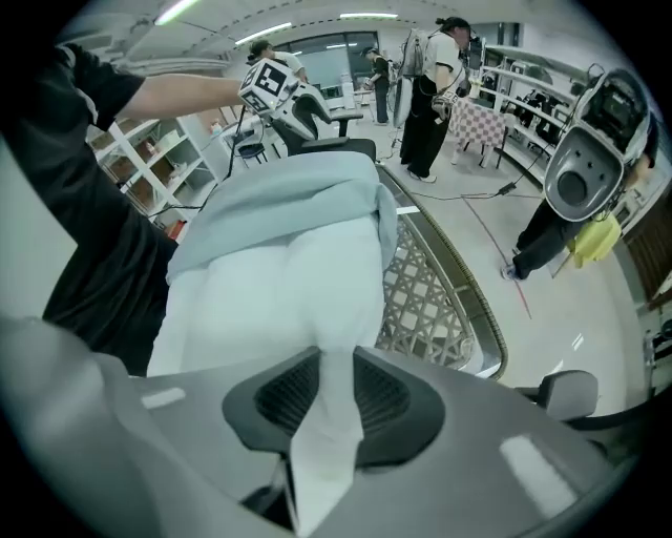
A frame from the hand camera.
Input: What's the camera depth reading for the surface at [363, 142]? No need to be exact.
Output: Approx. 950mm
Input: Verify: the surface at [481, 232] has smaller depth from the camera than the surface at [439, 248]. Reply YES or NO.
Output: NO
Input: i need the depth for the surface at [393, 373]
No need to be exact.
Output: Approx. 66mm
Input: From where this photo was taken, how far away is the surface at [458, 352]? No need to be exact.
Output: Approx. 203mm
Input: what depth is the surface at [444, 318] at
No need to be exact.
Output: Approx. 236mm
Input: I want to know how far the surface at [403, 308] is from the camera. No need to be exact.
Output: Approx. 259mm
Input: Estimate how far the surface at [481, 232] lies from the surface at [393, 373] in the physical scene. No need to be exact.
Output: Approx. 1558mm
